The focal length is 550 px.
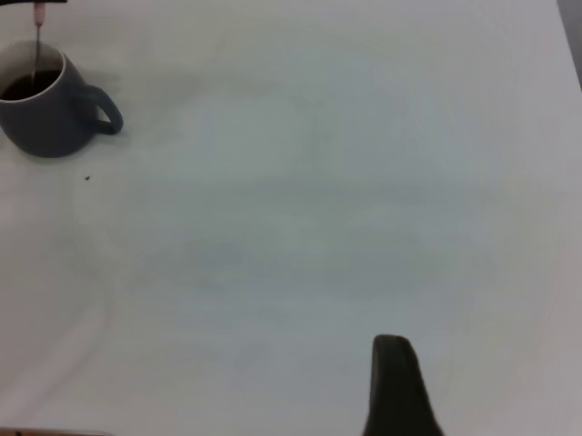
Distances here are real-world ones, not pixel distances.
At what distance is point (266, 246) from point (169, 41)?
279 millimetres

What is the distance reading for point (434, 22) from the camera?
2.091 ft

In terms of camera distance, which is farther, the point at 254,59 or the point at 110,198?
the point at 254,59

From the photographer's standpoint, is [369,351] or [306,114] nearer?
[369,351]

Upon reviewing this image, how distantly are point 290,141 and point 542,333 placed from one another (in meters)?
0.291

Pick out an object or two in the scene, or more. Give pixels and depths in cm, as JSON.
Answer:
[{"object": "cup", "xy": [46, 123], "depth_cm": 50.6}]

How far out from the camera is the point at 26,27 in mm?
636

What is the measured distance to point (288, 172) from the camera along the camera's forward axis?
0.545 m

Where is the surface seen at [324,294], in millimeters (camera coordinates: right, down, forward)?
(34, 64, 486)

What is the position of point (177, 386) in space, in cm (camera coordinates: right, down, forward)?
(-8.7, 13.3, 45.0)

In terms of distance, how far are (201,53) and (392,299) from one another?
0.344m

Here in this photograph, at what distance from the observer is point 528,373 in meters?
0.455

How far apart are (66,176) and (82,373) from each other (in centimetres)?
19.6

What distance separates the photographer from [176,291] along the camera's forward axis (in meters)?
0.488

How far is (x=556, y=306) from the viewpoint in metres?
0.481

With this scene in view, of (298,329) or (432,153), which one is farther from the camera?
(432,153)

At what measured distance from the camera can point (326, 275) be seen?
0.495 metres

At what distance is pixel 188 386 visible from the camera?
0.450 m
